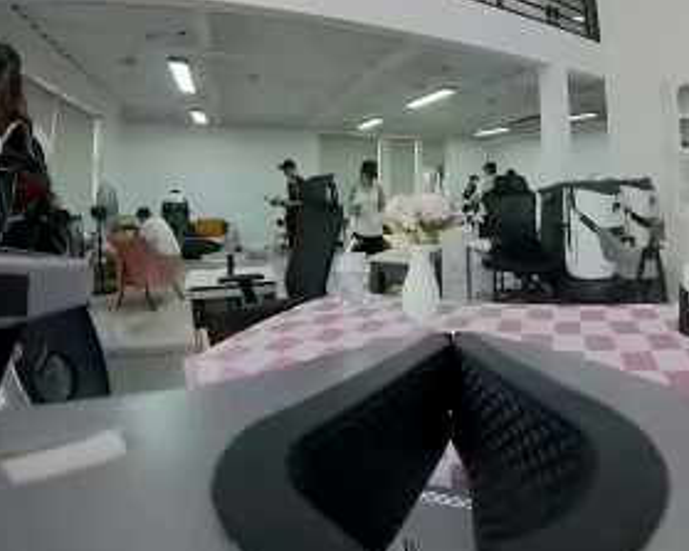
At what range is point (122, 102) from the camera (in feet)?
17.676

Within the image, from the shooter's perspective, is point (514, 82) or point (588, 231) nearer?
point (588, 231)

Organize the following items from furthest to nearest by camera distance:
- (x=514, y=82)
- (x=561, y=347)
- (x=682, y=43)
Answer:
(x=514, y=82)
(x=682, y=43)
(x=561, y=347)

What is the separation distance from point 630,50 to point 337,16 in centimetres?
315.9

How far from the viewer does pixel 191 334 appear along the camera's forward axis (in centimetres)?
341.7

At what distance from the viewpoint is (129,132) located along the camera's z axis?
5.533 meters

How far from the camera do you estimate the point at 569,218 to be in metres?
2.759

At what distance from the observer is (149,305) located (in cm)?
438.9

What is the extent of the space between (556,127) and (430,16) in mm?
1756

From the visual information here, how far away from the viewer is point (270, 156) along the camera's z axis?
6195mm

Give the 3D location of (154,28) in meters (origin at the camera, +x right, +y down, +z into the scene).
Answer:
(-1.967, -2.143, 3.040)

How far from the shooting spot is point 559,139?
315.0 centimetres

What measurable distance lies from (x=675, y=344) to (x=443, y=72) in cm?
414.4

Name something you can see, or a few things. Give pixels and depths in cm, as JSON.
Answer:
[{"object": "cloth", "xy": [672, 347], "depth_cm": 59.9}]

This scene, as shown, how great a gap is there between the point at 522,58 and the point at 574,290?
2.306 metres

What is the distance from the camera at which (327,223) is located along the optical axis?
1822mm

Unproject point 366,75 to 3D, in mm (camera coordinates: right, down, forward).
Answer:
(168, -2334, 4026)

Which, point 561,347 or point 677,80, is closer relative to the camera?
point 561,347
